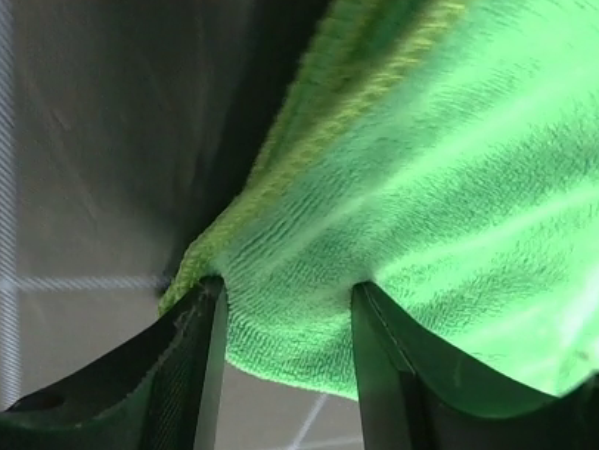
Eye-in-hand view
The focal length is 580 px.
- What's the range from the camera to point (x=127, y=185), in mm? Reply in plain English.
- The distance between the camera and point (x=127, y=185) comes out to 122 millimetres.
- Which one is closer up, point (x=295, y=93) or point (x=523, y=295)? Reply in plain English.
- Between point (x=295, y=93) and point (x=523, y=295), the lens is nearest to point (x=295, y=93).
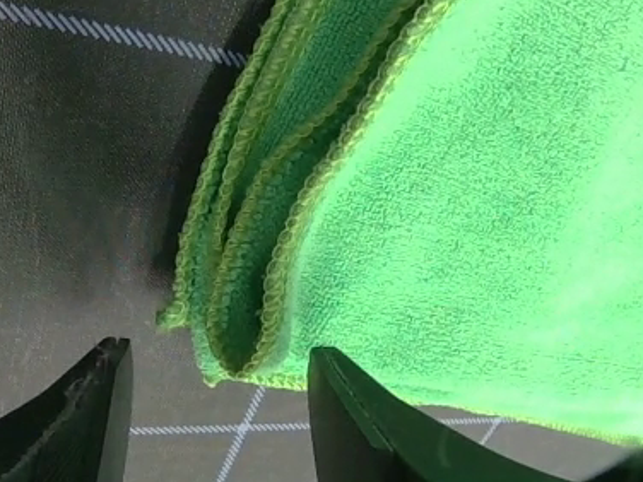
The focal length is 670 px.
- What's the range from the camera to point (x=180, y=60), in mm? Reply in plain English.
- The distance between the camera and point (x=180, y=60) comes out to 130 millimetres.
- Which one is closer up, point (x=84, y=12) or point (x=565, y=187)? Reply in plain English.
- Between point (x=84, y=12) and point (x=565, y=187), the lens is nearest to point (x=84, y=12).
